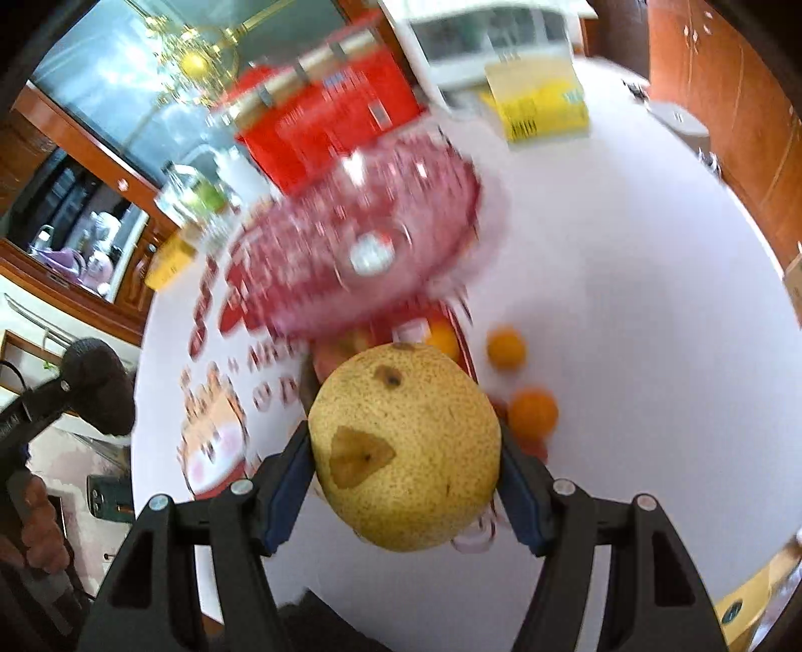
<question>How far from the orange at (505, 342) is the yellow pear at (405, 433)? No need to be exact.</question>
<answer>17 cm</answer>
<question>Before the grasp: does the orange at (505, 342) fit within a 1 cm grip aperture? Answer yes or no.</question>
<answer>no</answer>
<question>Depth of the orange at (505, 342) from the viewer? No need to be exact.</question>
<answer>23 cm</answer>
<question>What's the depth to the yellow pear? No need to be exact.</question>
<answer>8 cm</answer>
